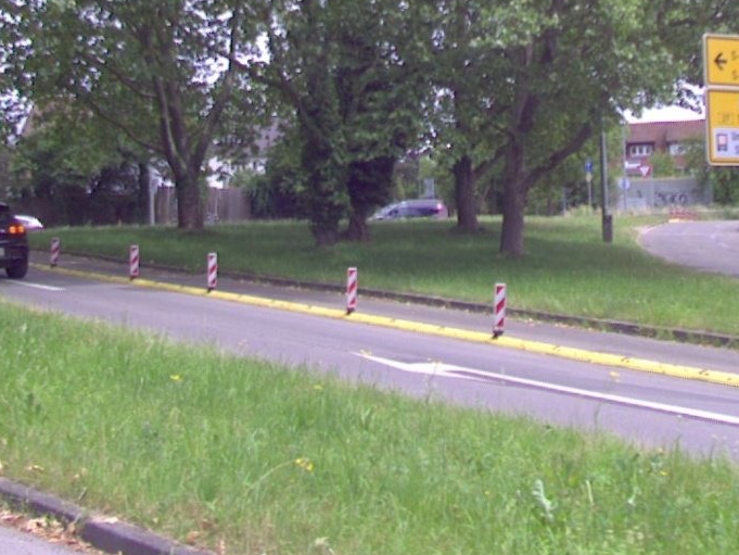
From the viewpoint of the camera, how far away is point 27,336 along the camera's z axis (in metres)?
10.7

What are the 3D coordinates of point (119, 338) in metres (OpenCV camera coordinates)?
(-2.52, 0.59, 11.06)

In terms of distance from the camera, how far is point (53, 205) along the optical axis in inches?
2719

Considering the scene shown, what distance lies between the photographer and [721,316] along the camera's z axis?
14300 millimetres

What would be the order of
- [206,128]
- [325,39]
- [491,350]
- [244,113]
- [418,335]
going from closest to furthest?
[491,350] < [418,335] < [325,39] < [206,128] < [244,113]

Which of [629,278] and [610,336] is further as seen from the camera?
[629,278]

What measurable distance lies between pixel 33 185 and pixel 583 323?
2302 inches

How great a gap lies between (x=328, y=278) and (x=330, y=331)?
7124 millimetres

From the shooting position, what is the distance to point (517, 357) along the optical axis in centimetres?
1216

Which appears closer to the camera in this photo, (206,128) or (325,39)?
(325,39)

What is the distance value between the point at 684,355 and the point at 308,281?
987 cm

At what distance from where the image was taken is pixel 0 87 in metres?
35.7

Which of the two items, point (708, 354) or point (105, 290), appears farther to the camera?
point (105, 290)

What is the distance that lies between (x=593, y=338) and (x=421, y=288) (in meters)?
4.97

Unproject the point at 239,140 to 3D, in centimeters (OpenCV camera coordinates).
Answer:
(-516, -531, 4273)

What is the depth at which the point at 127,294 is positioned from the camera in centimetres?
1914

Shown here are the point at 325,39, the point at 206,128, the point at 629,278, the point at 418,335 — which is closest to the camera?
the point at 418,335

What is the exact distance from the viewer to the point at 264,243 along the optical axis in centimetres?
3355

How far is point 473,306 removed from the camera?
57.6 ft

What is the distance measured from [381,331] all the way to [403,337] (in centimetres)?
67

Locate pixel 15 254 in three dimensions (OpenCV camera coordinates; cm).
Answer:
(-705, -46, 2170)

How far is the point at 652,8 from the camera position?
21361 millimetres

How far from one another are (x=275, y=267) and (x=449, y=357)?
11.5 m
